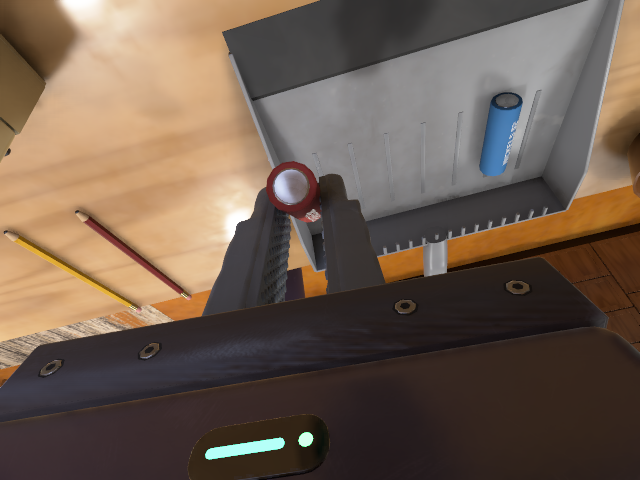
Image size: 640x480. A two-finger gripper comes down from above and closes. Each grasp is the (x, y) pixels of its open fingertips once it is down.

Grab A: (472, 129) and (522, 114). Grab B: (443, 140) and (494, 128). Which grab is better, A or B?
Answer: A

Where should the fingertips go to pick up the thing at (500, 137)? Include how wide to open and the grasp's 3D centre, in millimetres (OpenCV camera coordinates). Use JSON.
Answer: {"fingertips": [[469, 140], [519, 127]], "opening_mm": 42, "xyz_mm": [145, -88, 304]}

